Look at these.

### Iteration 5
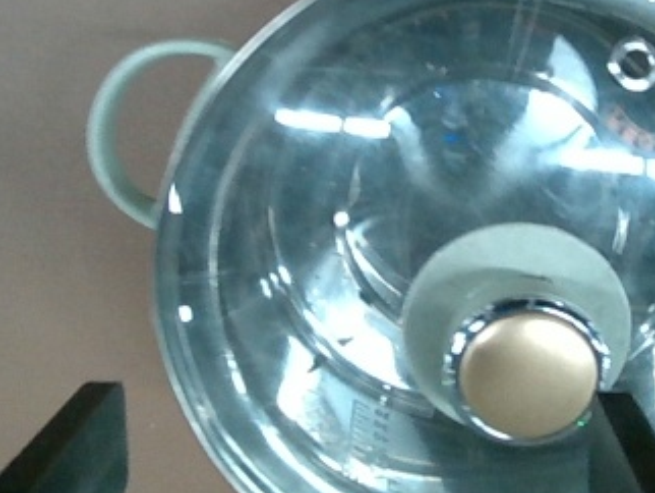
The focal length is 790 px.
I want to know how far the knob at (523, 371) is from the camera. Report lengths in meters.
About 0.210 meters.

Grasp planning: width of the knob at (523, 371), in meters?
I'd put it at 0.037 meters.


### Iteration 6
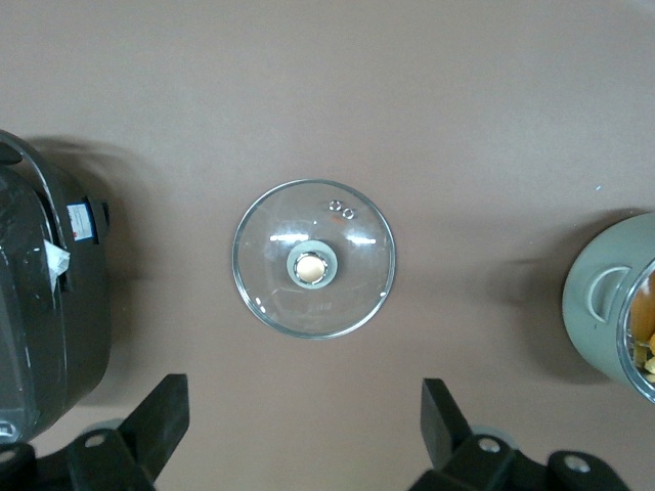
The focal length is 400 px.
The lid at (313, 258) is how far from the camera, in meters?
The lid at (313, 258) sits about 0.537 meters away.

